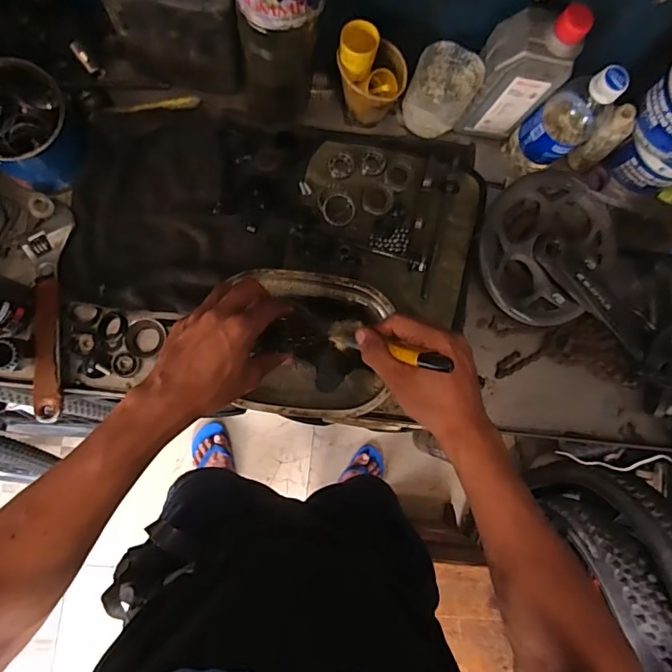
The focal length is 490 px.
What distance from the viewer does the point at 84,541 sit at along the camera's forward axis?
1.197 feet

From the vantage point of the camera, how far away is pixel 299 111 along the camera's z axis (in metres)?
0.572

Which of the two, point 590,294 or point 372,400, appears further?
point 590,294

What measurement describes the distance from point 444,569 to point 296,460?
0.503 m

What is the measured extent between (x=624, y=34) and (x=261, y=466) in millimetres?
1199

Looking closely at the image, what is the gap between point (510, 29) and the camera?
0.490m

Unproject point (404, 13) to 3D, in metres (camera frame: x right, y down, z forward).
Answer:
(0.072, -0.341, 0.516)

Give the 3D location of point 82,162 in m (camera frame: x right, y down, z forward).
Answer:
(-0.285, -0.195, 0.546)

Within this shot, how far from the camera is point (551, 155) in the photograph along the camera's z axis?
57.4 centimetres

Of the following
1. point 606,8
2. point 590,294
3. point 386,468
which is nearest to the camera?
point 606,8

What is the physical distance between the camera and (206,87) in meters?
0.589

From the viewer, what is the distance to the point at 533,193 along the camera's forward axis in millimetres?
584

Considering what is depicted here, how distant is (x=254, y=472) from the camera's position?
1.359 meters

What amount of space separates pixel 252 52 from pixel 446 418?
1.283 ft

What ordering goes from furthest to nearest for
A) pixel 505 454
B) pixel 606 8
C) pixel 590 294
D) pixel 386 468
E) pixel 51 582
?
pixel 386 468 → pixel 590 294 → pixel 606 8 → pixel 505 454 → pixel 51 582

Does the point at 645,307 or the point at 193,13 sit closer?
the point at 193,13

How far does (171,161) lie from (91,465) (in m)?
0.356

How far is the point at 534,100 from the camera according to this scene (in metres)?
0.542

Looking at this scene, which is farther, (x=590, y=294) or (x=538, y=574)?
(x=590, y=294)

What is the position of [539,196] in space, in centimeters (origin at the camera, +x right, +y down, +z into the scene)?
(24.3, -16.6, 58.5)

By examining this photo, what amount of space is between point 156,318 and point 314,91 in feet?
1.123

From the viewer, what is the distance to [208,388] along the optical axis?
397mm

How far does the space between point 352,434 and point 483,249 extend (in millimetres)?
912
